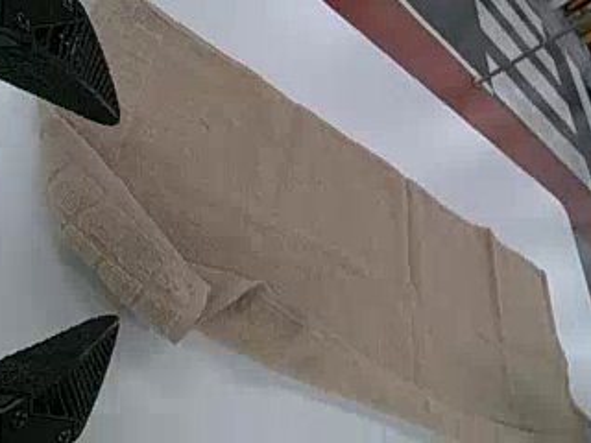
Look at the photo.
(1) Work out how far the spot at (168, 117) is from the camera's viewpoint.
Solution: 32.7 cm
(2) Is the spot at (226, 130) more remote from the camera than the spot at (21, 189)?
Solution: yes
(3) Along the viewing direction, how far away is the spot at (301, 133)?
Solution: 43.0 cm
(4) Tell me the distance from the viewpoint to the spot at (466, 152).
Solution: 70.0 cm
